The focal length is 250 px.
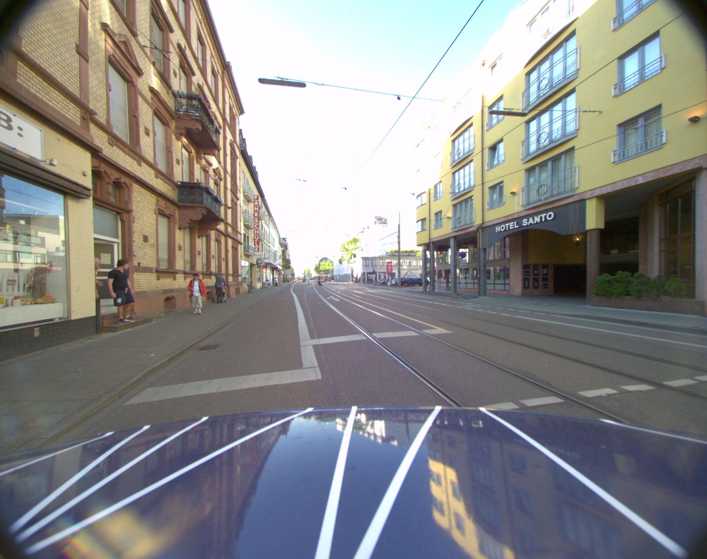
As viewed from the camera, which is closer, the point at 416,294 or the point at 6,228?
the point at 6,228

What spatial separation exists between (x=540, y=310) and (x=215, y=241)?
732 inches

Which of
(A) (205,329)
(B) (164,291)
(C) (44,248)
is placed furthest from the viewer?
(B) (164,291)

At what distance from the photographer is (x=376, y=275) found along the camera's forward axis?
197 feet

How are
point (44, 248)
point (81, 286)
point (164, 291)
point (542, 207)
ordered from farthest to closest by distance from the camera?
point (542, 207) → point (164, 291) → point (81, 286) → point (44, 248)

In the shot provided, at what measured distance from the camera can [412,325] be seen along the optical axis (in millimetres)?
8349

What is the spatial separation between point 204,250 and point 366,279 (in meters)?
48.0

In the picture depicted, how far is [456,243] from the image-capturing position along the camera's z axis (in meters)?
25.4

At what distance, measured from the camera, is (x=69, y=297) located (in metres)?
5.42

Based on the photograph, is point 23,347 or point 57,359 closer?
point 23,347

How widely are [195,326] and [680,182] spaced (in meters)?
18.1

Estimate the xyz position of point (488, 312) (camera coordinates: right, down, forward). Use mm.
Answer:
(6182, 1393, 11450)

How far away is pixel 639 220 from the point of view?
486 inches

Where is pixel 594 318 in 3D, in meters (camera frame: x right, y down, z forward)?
(8.81, 1.34, 9.13)

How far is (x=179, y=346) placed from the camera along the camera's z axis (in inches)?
241

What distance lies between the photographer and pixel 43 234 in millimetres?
5156

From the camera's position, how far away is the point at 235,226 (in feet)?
68.1

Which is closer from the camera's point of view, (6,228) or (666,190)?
(6,228)

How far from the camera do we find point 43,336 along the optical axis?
15.9 feet

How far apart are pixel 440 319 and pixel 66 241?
10.7 meters

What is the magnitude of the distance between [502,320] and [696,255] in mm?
6539

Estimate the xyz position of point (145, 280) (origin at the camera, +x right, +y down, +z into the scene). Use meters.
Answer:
(-7.10, -0.05, 8.42)

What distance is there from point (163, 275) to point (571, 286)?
32368mm
